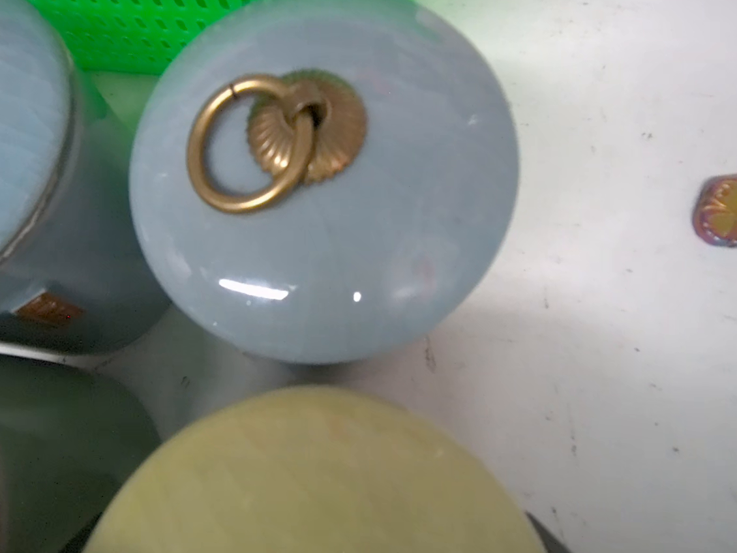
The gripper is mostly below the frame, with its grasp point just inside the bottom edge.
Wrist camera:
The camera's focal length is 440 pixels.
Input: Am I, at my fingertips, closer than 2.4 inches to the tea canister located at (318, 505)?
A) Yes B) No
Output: A)
